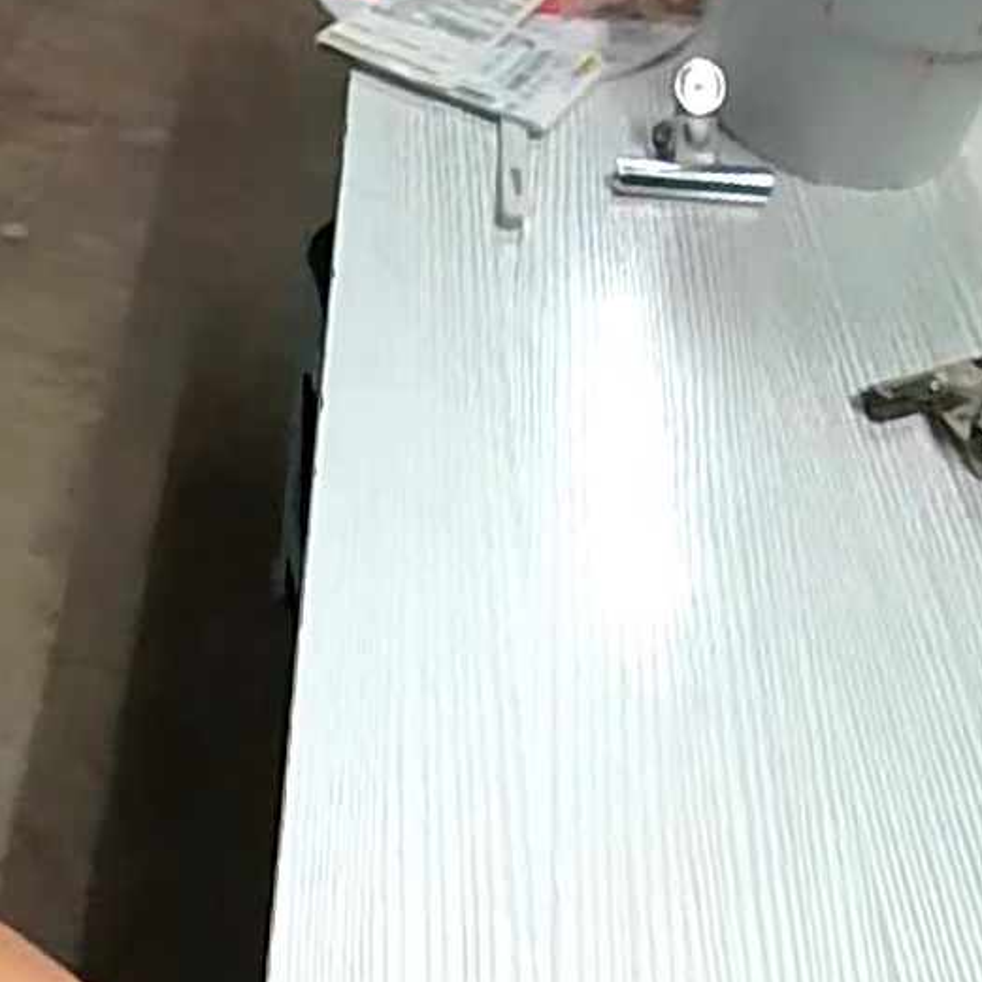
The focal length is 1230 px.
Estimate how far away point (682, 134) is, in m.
0.58
